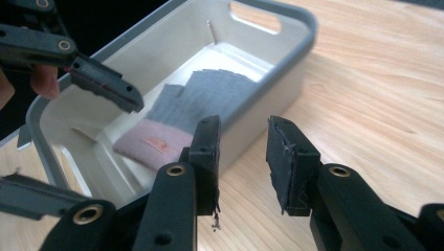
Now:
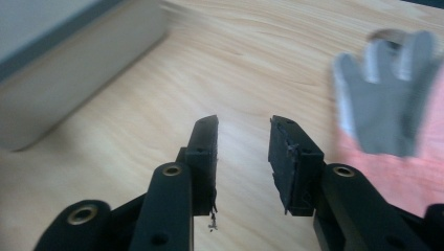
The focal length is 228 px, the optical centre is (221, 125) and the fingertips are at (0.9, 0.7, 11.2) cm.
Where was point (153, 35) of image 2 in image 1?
[291, 95]
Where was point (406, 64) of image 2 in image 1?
out of view
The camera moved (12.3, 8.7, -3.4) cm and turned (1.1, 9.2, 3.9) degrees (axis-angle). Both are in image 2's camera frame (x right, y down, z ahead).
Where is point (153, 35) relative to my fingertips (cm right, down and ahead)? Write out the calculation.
Match in image 1: (291, 95)
Lens distortion: small
With the camera's turn undone = (291, 95) rotated by (-1.1, -9.2, -3.9) degrees = (250, 97)
Disparity in x = 250 - 153 = 97 px
Pixels from centre = 250 - 221 = 29 px
Depth = (focal length · move right - pixels from centre · move ahead) / disparity = (228 · 12.3 - 29 · (-3.4)) / 97 = (2804.4 - (-98.6)) / 97 = 2903 / 97 = 29.9 cm
Right of the camera = (x - centre x) · depth / focal length = (153 - 221) · 29.9 / 228 = -8.9 cm
Down from the camera = (y - centre y) · depth / focal length = (35 - 125) · 29.9 / 228 = -11.8 cm
Offset = (right, down, depth) - fingertips = (-8.9, -11.8, 29.9) - (0.9, 0.7, 11.2) = (-9.8, -12.5, 18.7) cm
Between the fingers? no
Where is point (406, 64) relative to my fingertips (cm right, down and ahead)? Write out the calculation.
Match in image 1: out of view, so can't triangulate
Depth ≈ 20.5 cm
Right of the camera ≈ 16.8 cm
Down from the camera ≈ -5.5 cm
Offset = (right, down, depth) - fingertips = (16.8, -5.5, 20.5) - (0.9, 0.7, 11.2) = (15.9, -6.2, 9.3) cm
Between the fingers? no
